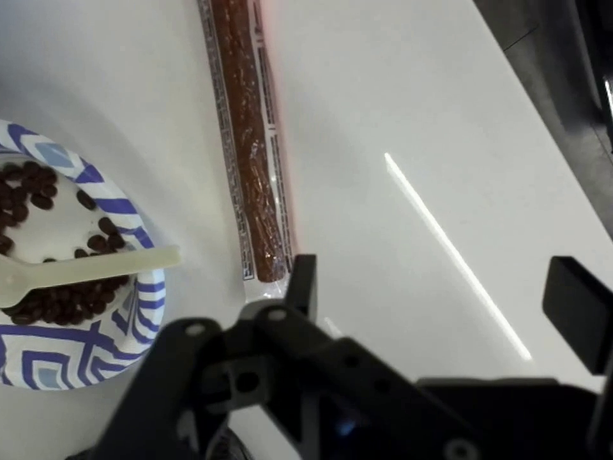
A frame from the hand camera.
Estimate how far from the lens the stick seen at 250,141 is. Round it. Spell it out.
twenty-two centimetres
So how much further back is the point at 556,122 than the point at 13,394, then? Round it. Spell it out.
sixty-seven centimetres
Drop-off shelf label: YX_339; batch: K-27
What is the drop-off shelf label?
The label is YX_339.
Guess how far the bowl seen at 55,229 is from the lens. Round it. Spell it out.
twenty-seven centimetres
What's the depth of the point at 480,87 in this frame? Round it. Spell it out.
twenty-one centimetres
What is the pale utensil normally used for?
It is normally used for scooping or stirring food.
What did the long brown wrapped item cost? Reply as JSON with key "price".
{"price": "can't tell from the photo"}
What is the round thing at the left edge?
It is a blue and white patterned bowl with small dark brown pieces in it.
